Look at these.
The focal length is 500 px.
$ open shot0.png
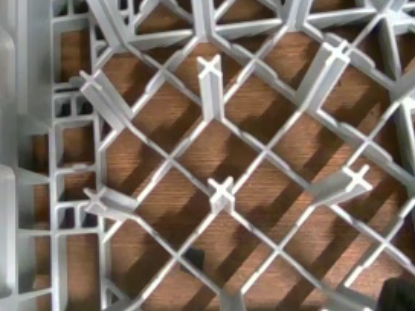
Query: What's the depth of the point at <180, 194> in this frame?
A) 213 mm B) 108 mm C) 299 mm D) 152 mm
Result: C)
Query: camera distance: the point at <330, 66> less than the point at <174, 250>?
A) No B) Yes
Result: B)
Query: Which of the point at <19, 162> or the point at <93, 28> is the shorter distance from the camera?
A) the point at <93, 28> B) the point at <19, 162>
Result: B)
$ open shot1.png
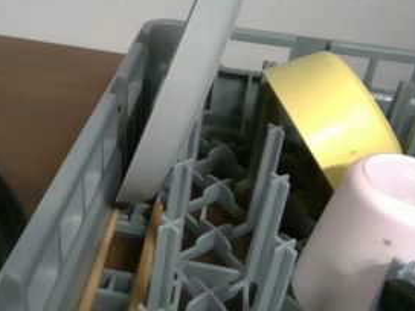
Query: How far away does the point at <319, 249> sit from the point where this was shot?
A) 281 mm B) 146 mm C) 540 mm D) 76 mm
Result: A)
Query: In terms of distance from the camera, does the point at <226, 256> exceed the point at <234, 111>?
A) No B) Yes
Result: A)
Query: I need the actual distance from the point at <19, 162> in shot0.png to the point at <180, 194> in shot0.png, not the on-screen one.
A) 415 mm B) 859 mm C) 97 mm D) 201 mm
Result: C)
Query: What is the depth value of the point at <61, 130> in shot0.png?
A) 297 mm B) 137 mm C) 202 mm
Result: A)
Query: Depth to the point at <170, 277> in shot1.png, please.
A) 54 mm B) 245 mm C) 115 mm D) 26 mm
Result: B)
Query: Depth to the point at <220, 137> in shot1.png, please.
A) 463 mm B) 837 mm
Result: A)
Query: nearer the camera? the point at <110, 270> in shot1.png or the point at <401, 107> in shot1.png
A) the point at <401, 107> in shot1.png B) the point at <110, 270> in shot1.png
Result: B)
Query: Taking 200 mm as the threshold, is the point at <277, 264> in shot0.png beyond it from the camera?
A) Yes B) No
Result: A)
